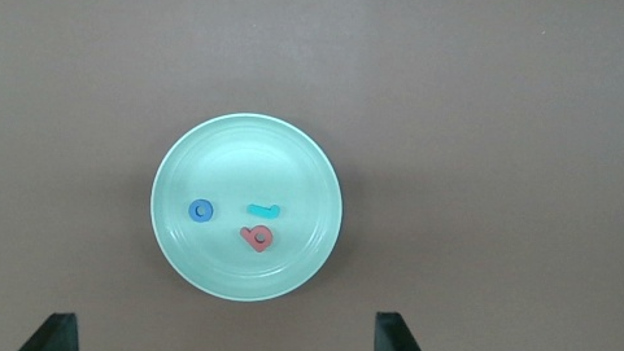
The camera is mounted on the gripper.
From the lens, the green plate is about 0.54 meters away.
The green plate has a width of 0.20 meters.
